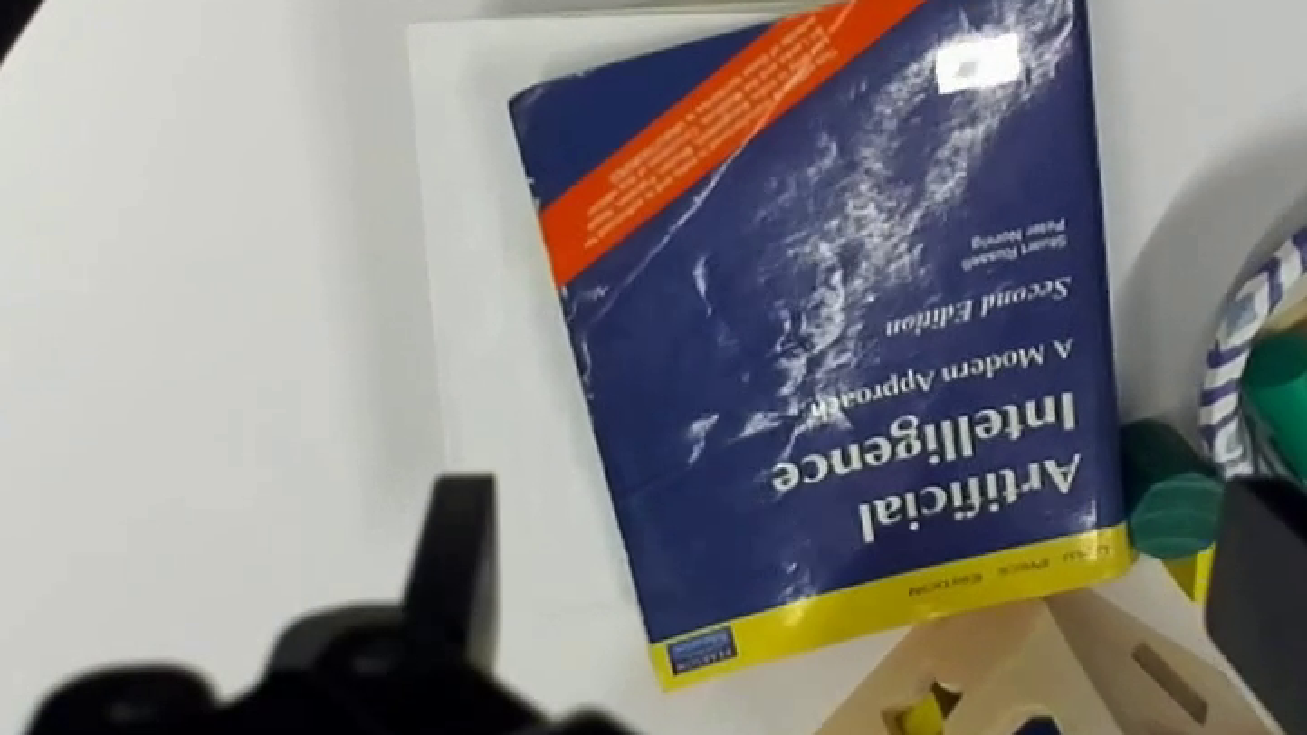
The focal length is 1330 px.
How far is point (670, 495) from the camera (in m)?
0.471
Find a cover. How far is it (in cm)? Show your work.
Position in the image: (811, 178)
Edge pixels: (584, 390), (1103, 254)
Size in the image = √((1103 - 584)² + (390 - 254)²) = 537 px
Actual size ≈ 18.2 cm
Depth = focal length · actual size / size in the image = 1330 · 18.2 / 537 = 45.1 cm
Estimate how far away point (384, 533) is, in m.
0.538
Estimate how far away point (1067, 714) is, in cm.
46.5
